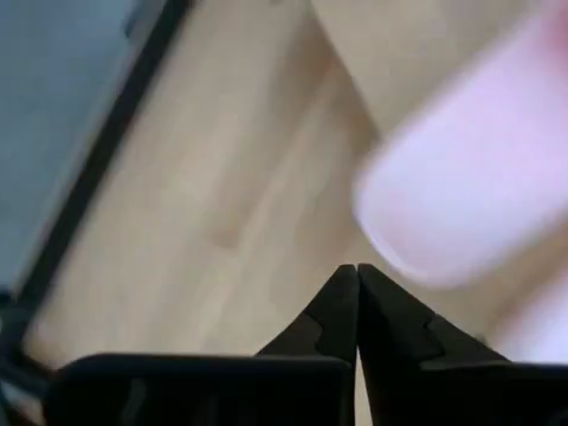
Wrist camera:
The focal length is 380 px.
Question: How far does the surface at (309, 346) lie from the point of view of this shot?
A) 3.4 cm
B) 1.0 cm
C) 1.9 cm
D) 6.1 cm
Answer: D) 6.1 cm

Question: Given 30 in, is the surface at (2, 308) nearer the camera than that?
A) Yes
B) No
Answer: A) Yes

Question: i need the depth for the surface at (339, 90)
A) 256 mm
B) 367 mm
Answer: B) 367 mm

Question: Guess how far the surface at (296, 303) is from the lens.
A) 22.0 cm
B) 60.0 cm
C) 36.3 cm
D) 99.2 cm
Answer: C) 36.3 cm

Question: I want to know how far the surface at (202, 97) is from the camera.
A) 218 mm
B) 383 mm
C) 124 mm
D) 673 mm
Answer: B) 383 mm

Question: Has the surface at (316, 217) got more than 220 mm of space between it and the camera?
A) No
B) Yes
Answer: B) Yes

